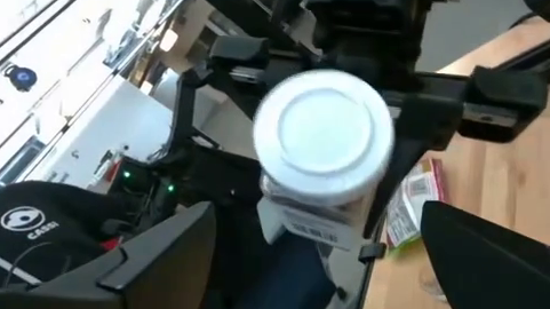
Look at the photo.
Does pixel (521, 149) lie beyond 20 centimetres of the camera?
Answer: Yes
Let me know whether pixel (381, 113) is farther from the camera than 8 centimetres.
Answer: Yes
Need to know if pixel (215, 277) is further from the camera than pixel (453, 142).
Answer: Yes
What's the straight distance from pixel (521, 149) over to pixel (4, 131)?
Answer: 417.4 centimetres or so.
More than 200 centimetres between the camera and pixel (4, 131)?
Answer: Yes
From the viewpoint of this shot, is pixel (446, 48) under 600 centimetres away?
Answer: Yes
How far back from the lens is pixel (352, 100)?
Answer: Roughly 12.2 centimetres.
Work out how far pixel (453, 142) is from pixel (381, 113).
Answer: roughly 57.1 centimetres
